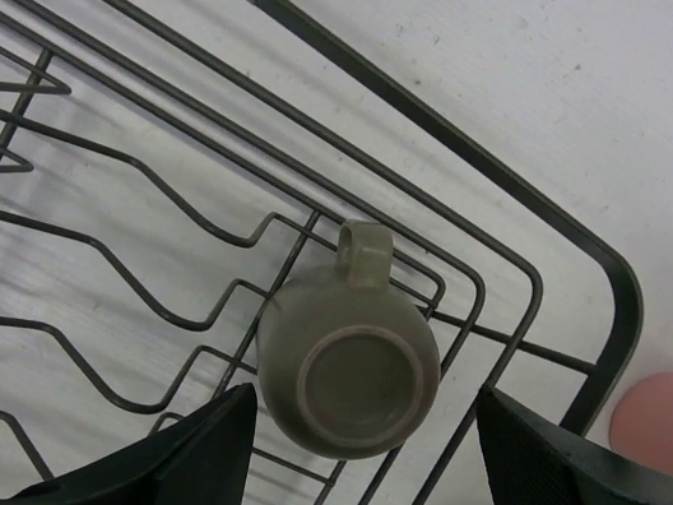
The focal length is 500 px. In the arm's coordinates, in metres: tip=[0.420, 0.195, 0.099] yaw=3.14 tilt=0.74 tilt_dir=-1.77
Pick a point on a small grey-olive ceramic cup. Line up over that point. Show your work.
Small grey-olive ceramic cup: at (347, 350)
Where the gripper would land: (362, 374)
Offset right in the image ≈ -0.005 m
Offset up in the image ≈ 0.008 m
Image right, in the arm's axes = (cos(yaw), sin(yaw)) = (cos(3.14), sin(3.14)) = (-1.000, 0.002)
Image up, in the arm's axes = (-sin(yaw), cos(yaw)) = (-0.002, -1.000)
Move = offset right × image right + offset up × image up = -0.005 × (-1.000, 0.002) + 0.008 × (-0.002, -1.000) = (0.005, -0.008) m
Goal = tip + move = (0.420, 0.195) + (0.005, -0.008) = (0.425, 0.187) m
Distance to move = √(0.005² + (-0.008)²) = 0.009 m
Already lined up (within 0.02 m)? 0.009 < 0.02, so yes
